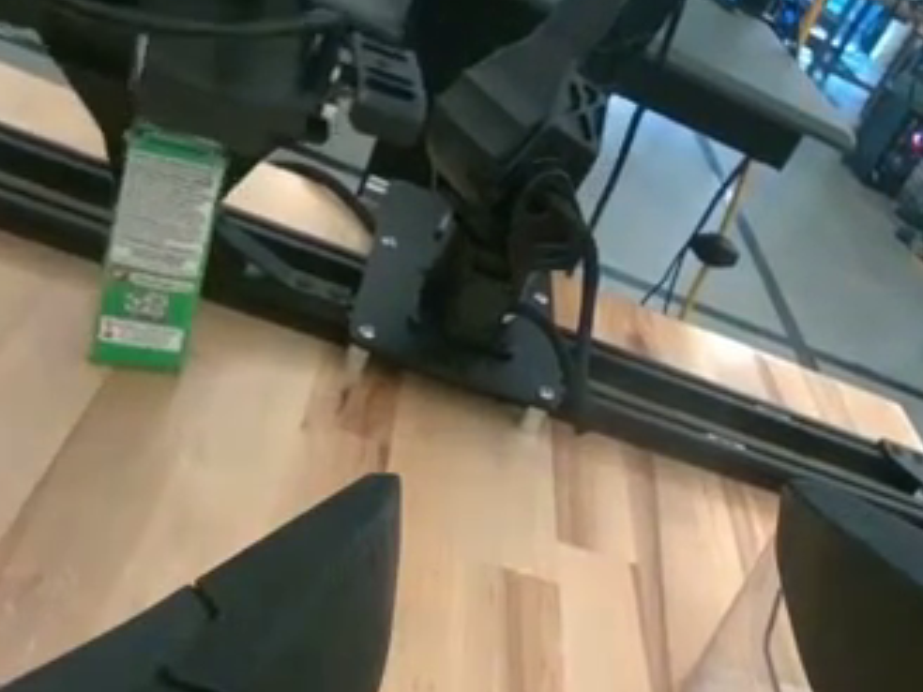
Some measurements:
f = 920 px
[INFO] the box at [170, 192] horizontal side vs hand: Left
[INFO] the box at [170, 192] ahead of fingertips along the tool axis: 28.7 centimeters
